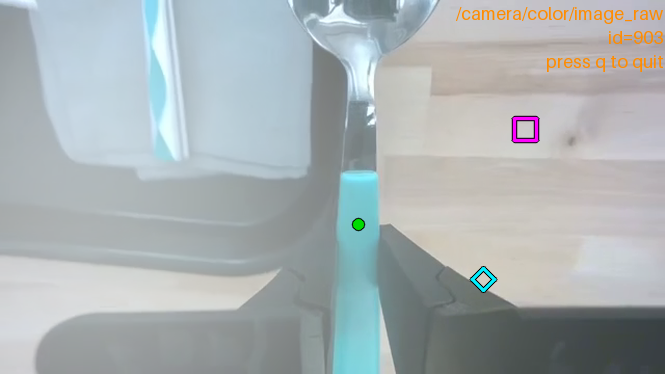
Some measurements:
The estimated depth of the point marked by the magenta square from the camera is 16.8 centimetres.
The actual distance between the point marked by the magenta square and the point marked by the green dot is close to 12.6 centimetres.
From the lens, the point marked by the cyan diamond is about 20.0 centimetres away.
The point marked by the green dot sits 8.8 centimetres from the camera.
